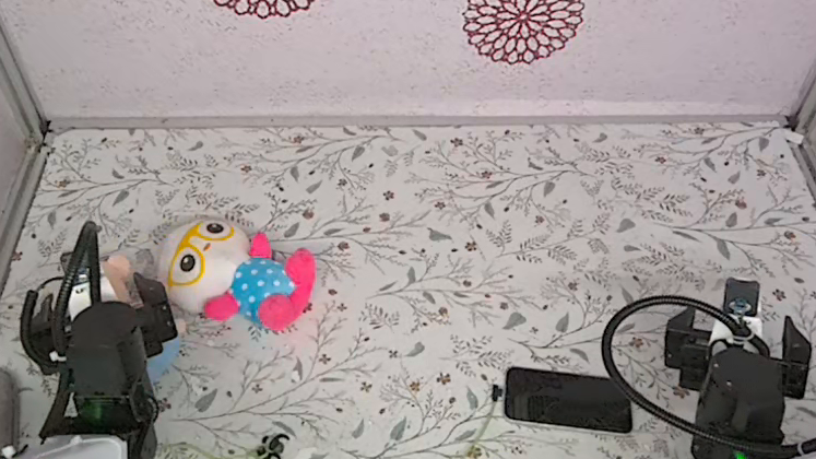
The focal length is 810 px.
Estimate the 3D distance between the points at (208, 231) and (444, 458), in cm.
39.4
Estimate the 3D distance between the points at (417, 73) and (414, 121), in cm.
7.7
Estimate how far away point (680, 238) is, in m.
1.106
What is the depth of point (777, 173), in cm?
117.9
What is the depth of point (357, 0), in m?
1.125
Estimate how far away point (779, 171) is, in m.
1.186
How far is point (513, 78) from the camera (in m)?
1.234
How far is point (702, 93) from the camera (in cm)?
125.5
